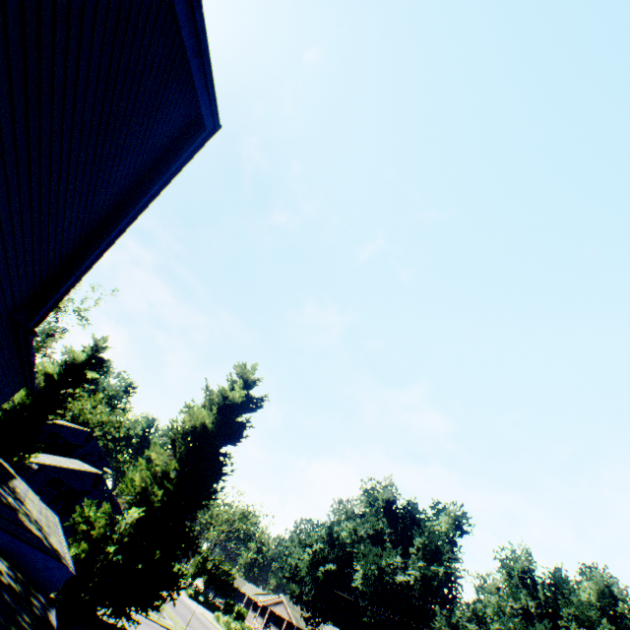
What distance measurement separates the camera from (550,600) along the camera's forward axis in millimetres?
44844

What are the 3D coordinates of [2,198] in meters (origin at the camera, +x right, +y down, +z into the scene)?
(-4.49, -1.68, 4.53)

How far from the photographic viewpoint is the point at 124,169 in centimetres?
648

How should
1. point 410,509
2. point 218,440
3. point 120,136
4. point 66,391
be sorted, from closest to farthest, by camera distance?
point 120,136 → point 218,440 → point 66,391 → point 410,509

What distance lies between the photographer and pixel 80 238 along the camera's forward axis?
7355 millimetres

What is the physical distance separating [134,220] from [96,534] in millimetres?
16425

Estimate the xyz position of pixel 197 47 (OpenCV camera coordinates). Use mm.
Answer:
(-1691, -3841, 4527)

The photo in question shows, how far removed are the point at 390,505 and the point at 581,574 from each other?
32989mm

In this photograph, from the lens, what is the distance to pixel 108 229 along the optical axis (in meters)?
7.57

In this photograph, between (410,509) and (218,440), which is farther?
(410,509)

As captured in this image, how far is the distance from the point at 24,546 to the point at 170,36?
988 centimetres

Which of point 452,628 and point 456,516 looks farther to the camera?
point 452,628

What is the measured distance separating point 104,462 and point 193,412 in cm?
3375

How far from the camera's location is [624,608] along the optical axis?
52.5 metres

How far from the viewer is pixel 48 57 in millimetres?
3449

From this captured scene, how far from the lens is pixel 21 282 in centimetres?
681

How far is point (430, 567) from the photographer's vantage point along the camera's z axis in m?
34.3

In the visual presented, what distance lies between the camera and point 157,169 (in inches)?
287

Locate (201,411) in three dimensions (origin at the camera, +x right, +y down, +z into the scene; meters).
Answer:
(-7.29, 6.22, 20.20)

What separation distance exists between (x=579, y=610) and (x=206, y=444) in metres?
57.2

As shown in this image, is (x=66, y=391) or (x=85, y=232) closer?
(x=85, y=232)

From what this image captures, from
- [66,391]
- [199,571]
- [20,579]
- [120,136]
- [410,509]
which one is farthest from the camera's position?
[199,571]

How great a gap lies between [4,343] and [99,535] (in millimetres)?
12322
